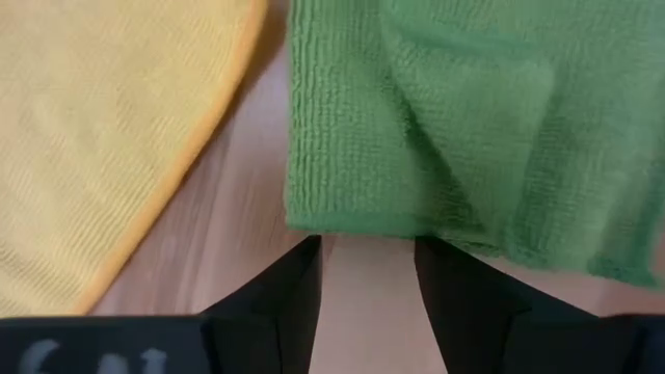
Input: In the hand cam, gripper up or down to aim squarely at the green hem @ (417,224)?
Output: up
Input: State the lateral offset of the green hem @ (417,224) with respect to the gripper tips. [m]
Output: right 0.015
